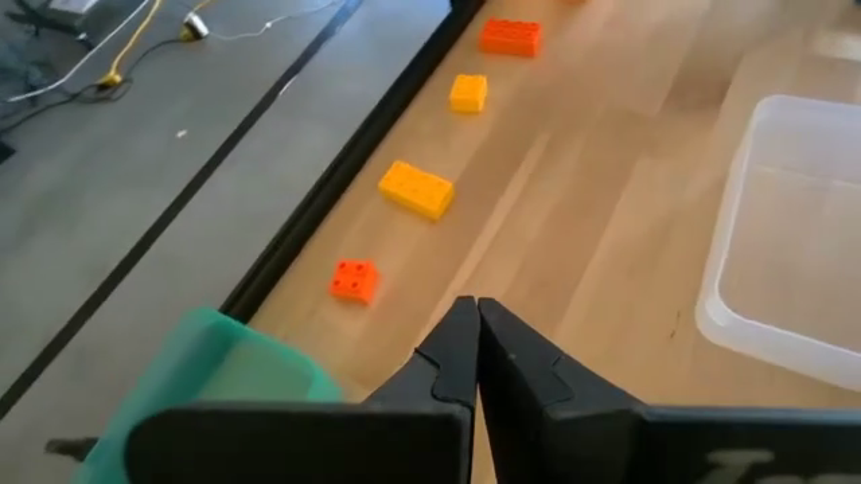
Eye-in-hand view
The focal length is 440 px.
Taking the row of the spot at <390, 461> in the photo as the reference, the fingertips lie above it.
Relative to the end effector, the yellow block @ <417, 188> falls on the left.
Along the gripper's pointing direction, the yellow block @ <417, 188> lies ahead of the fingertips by 30.1 cm.
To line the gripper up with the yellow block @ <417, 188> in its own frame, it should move 2.6 cm left and 3.2 cm down.
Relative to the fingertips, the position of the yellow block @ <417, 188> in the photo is higher.
